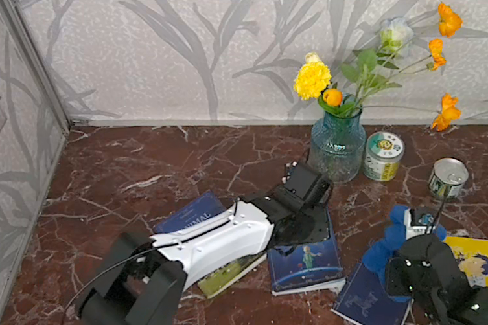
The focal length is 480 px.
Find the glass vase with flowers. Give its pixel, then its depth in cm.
(337, 146), 103.3 cm
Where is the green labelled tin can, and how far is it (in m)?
(384, 149), 1.069 m
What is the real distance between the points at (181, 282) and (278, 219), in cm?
19.8
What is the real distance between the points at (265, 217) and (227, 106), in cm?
63.3
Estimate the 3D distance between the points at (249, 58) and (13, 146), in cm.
56.2
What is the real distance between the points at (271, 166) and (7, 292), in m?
0.63
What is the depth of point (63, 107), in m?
1.23
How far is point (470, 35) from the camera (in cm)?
107.6
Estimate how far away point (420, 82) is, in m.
1.18
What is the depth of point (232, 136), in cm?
121.3
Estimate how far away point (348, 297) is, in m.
0.92
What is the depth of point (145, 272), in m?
0.55
